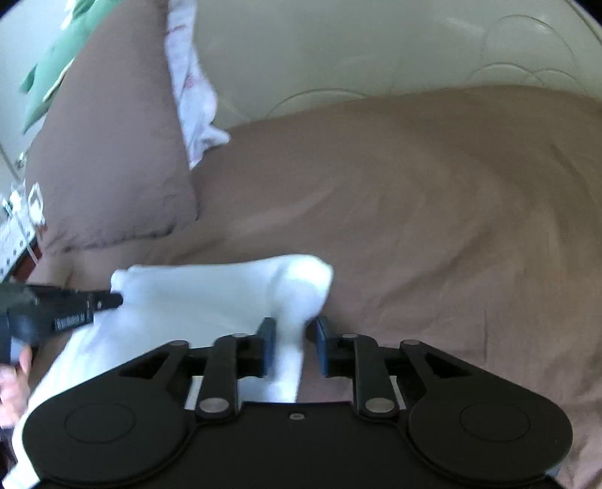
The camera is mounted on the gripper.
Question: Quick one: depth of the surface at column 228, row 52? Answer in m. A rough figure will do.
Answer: 0.40 m.

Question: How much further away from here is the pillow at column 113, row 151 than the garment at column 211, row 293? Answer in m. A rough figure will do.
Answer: Roughly 0.11 m farther from the camera.

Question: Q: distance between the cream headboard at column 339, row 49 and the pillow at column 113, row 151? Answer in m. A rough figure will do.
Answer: Somewhere around 0.37 m.

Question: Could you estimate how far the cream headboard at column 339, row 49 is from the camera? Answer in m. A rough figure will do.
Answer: Close to 0.35 m.

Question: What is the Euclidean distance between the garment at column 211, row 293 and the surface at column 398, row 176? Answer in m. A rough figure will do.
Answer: Around 0.16 m, point to point.

